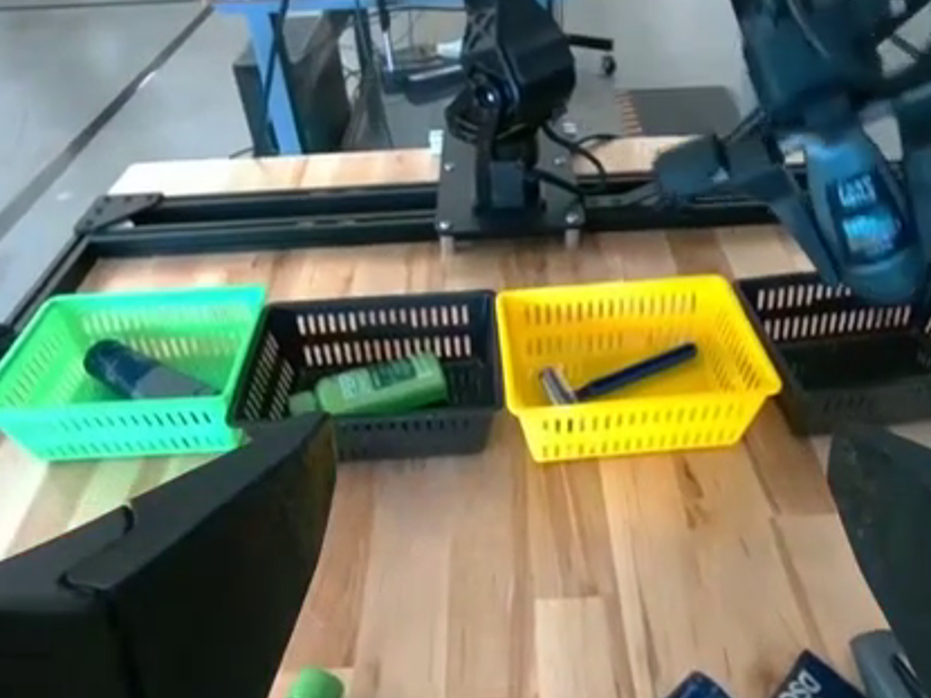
[request] Would a person facing the camera need to reach to their right to get the grey tube near (853, 212)?
[reply] no
[request] Should a planner that only sees the left half of the picture be able to grasp the grey tube near (853, 212)?
[reply] no
